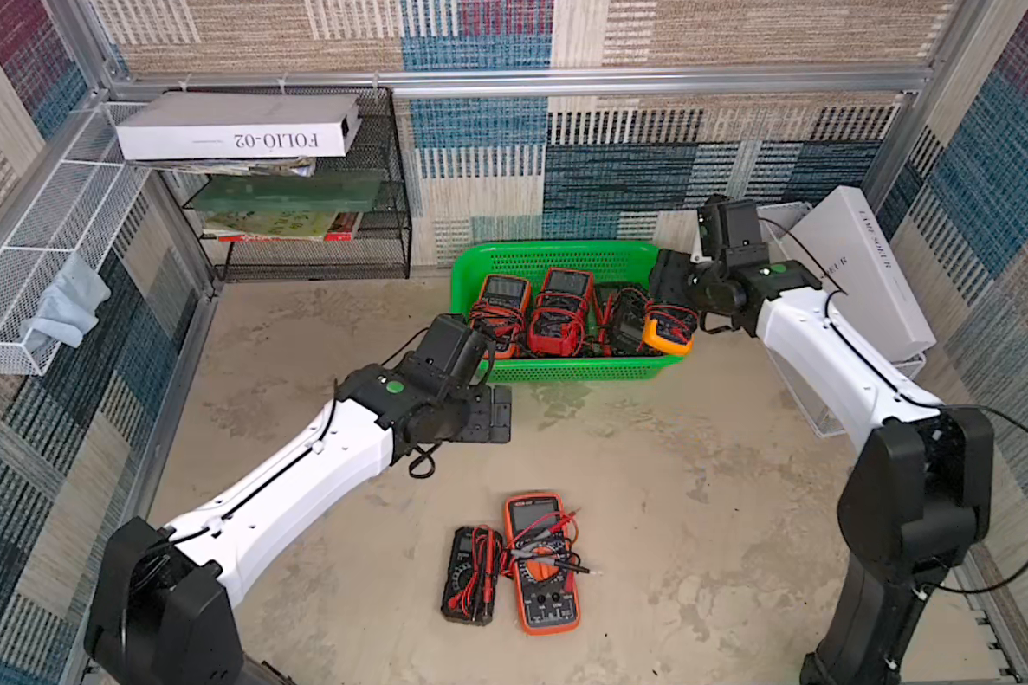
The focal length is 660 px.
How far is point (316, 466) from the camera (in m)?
0.51
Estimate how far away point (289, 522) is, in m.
0.49
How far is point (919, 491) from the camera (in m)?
0.50
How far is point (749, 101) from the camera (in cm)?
102.0
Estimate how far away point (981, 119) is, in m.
0.89
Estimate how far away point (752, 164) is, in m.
1.11
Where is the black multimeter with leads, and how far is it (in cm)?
(477, 553), 85.5 cm
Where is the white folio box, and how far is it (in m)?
(332, 119), 0.809 m
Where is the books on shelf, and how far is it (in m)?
(230, 206), 0.942 m
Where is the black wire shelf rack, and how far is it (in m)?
(348, 217), 1.061 m
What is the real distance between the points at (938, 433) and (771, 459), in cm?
47.3
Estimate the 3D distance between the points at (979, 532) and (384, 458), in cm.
48.2
